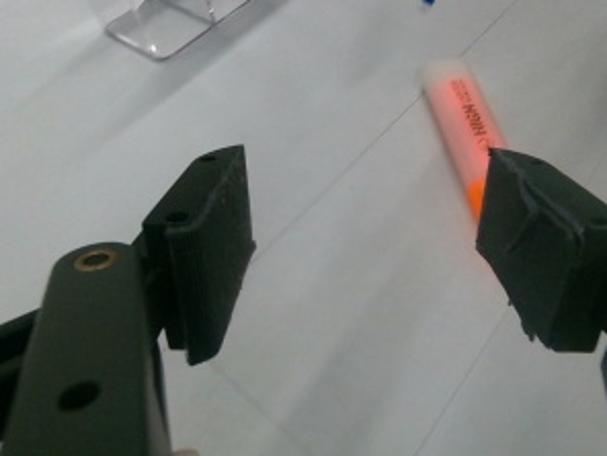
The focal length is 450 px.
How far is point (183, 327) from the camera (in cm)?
8.2
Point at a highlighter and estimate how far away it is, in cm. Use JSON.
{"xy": [460, 109], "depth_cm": 20.6}
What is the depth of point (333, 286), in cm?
17.6
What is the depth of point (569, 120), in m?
0.220
